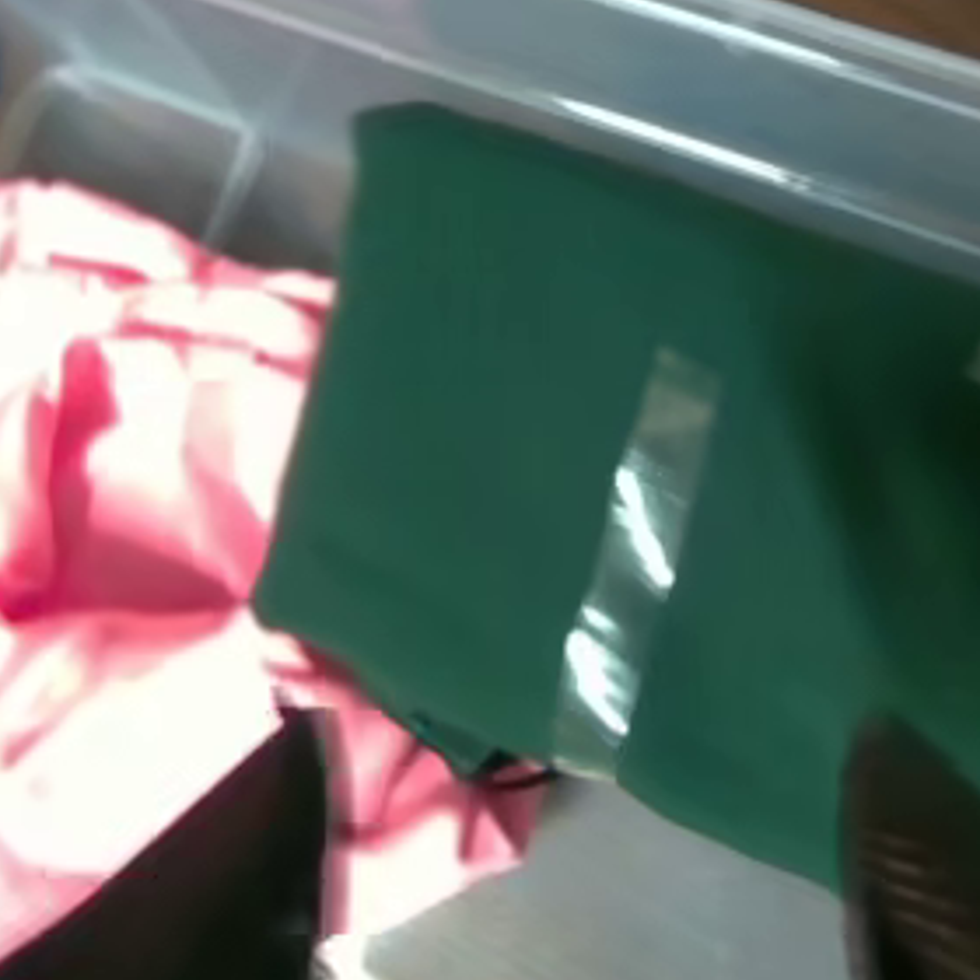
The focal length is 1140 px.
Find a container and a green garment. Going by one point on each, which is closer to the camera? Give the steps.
Container: pixel (120, 1), depth ≈ 23.8 cm
Green garment: pixel (943, 575), depth ≈ 18.5 cm
Depths: 18.5 < 23.8
Closer to the camera: green garment
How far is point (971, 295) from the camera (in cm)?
18.9
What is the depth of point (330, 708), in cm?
22.5
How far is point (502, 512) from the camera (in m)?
0.21
